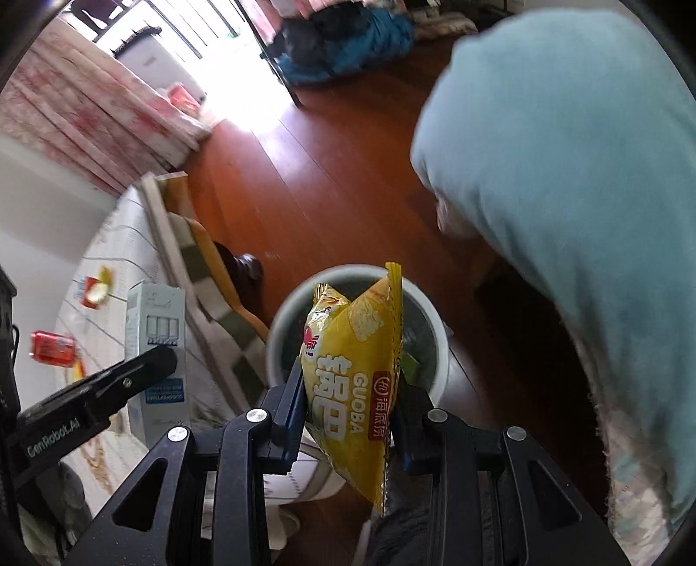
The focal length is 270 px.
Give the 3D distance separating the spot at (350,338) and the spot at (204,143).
145.5 centimeters
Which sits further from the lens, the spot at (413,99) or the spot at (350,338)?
the spot at (413,99)
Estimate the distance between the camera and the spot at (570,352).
46.0 centimeters
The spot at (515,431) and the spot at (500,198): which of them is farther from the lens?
the spot at (500,198)
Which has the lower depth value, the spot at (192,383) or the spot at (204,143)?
the spot at (192,383)
